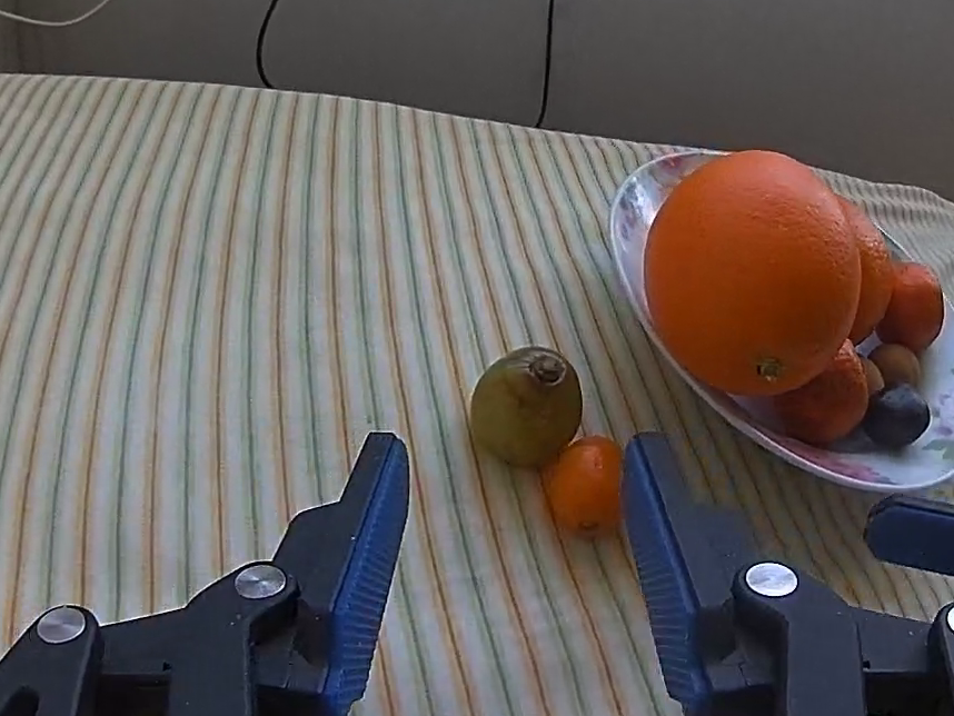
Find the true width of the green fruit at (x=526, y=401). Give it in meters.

0.032 meters

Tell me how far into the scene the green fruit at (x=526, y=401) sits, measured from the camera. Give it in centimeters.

18.7 centimeters

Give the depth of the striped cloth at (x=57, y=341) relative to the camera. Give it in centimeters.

17.7 centimeters

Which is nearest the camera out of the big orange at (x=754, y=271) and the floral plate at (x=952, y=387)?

The big orange

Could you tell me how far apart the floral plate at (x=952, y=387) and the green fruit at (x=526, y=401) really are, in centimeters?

19.2 centimeters

